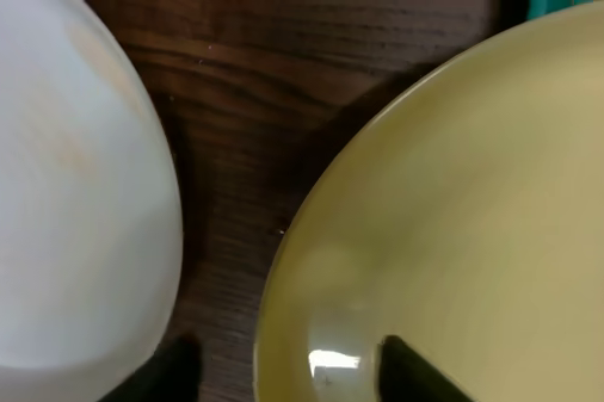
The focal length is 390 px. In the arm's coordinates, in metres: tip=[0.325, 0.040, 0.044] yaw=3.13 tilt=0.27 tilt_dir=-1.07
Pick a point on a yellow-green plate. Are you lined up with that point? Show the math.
Yellow-green plate: pixel (479, 215)
Spot straight below the gripper: (300, 294)
Error right in the image ~ 0.056 m
Error up in the image ~ 0.029 m
Image right, in the arm's axes = (cos(yaw), sin(yaw)) = (cos(3.13), sin(3.13)) = (-1.000, 0.012)
Image up, in the arm's axes = (-sin(yaw), cos(yaw)) = (-0.012, -1.000)
Move = error right * image right + error up * image up = 0.056 * (-1.000, 0.012) + 0.029 * (-0.012, -1.000) = (-0.056, -0.028) m
New position = tip + move = (0.325, 0.040) + (-0.056, -0.028) = (0.269, 0.012) m
Distance to move = sqrt((-0.056)**2 + (-0.028)**2) = 0.063 m
Lined up (within 0.02 m)? 0.063 >= 0.02, so no
